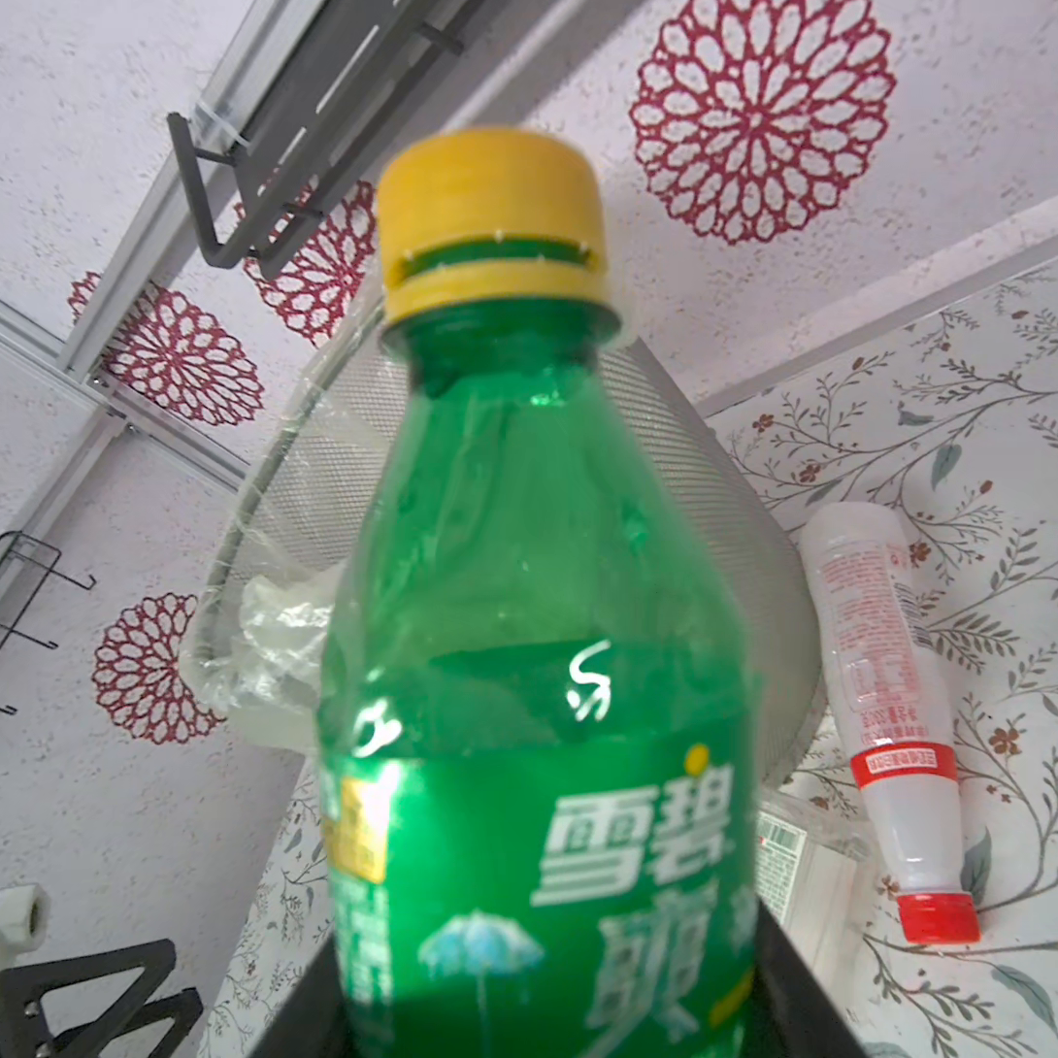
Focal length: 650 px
Compared with 60 mm, is the cap seen at 486,185 wider? Yes or no?
Answer: No
To head to the green bottle, should the cap seen at 486,185 move down or up in the image?
Answer: down
